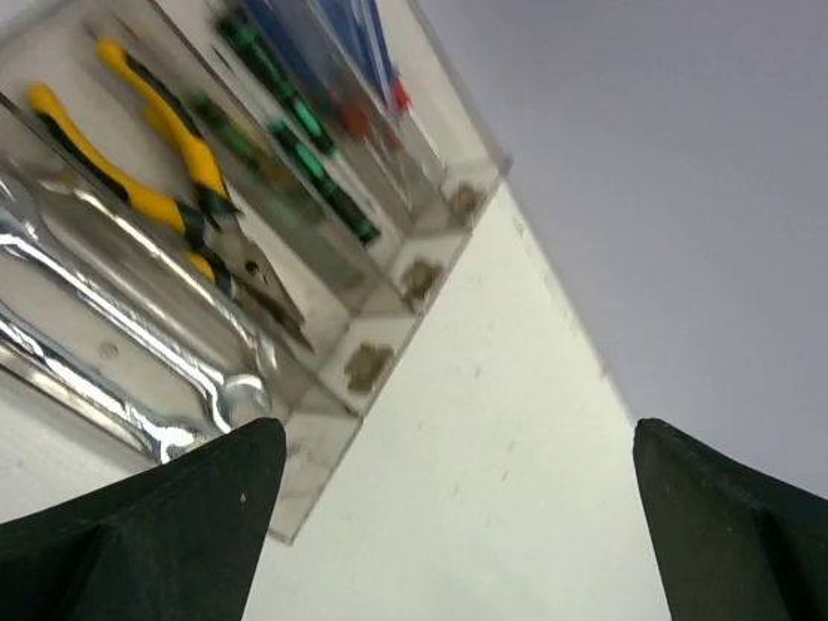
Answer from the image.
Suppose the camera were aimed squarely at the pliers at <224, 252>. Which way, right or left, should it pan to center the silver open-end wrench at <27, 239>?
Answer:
left
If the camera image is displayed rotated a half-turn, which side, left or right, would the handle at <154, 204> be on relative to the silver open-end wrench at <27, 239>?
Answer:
left
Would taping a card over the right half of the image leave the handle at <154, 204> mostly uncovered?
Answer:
yes
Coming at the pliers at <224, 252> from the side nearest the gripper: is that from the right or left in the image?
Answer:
right
